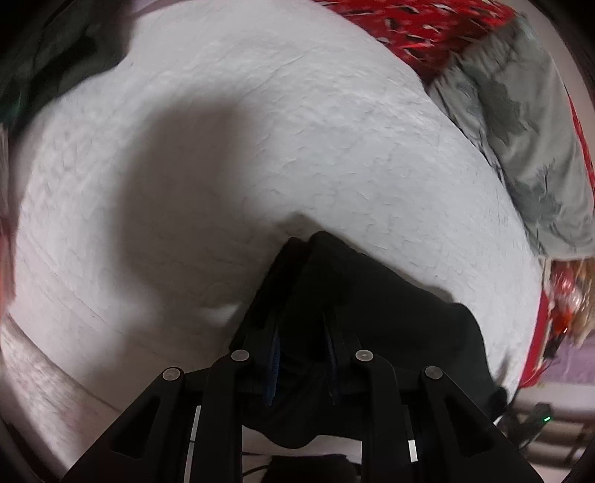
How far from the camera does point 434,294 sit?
0.177 meters

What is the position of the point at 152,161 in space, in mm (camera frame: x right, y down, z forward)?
(-88, -56, 111)

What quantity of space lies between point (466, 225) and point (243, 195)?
0.241 m

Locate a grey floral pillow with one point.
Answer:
(521, 130)

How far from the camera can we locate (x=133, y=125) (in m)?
0.106

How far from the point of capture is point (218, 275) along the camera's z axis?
12.0 centimetres

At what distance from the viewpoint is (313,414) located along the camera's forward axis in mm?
114

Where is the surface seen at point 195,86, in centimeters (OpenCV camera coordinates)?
(-7.6, -12.3, 12.4)

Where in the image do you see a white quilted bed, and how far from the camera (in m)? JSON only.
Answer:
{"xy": [260, 130], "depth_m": 0.137}

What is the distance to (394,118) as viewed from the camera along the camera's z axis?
193 millimetres

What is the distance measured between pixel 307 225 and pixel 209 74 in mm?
142

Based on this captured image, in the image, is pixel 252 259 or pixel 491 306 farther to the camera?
pixel 491 306

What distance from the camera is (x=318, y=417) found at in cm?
11.4

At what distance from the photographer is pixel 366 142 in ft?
0.556

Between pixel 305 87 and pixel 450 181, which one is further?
pixel 450 181

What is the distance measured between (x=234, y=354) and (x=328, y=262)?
80 mm

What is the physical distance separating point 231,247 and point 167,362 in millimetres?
77

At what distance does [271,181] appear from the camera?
0.135 m

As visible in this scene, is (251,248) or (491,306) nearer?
(251,248)

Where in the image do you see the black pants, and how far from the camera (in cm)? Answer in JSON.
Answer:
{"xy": [391, 316], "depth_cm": 14.4}
